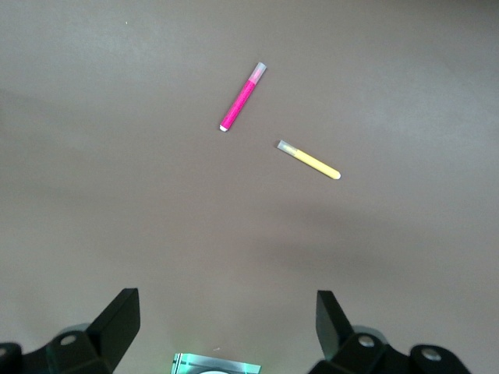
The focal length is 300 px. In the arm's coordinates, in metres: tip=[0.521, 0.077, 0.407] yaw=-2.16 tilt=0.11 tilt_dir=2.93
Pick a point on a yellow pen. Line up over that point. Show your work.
Yellow pen: at (283, 146)
Spot straight below the gripper: (234, 173)
Error right in the picture ~ 0.091 m
Error up in the picture ~ 0.050 m
Picture right, in the arm's axes = (cos(yaw), sin(yaw)) = (cos(-2.16), sin(-2.16)) = (-0.556, -0.831)
Picture up, in the arm's axes = (-sin(yaw), cos(yaw)) = (0.831, -0.556)
Move = error right * picture right + error up * picture up = 0.091 * (-0.556, -0.831) + 0.050 * (0.831, -0.556) = (-0.009, -0.103) m
Target = tip + move = (0.521, 0.077) + (-0.009, -0.103) = (0.512, -0.026) m
Length of the move = sqrt((-0.009)**2 + (-0.103)**2) = 0.103 m
Lined up before the move (within 0.02 m)? 0.103 >= 0.02, so no
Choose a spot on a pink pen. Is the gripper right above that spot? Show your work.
Pink pen: at (260, 68)
Spot straight below the gripper: (234, 173)
Error right in the picture ~ 0.049 m
Error up in the picture ~ 0.184 m
Picture right, in the arm's axes = (cos(yaw), sin(yaw)) = (cos(-2.16), sin(-2.16)) = (-0.556, -0.831)
Picture up, in the arm's axes = (-sin(yaw), cos(yaw)) = (0.831, -0.556)
Move = error right * picture right + error up * picture up = 0.049 * (-0.556, -0.831) + 0.184 * (0.831, -0.556) = (0.126, -0.143) m
Target = tip + move = (0.521, 0.077) + (0.126, -0.143) = (0.647, -0.066) m
Length of the move = sqrt(0.126**2 + (-0.143)**2) = 0.191 m
Lined up (within 0.02 m)? 0.191 >= 0.02, so no
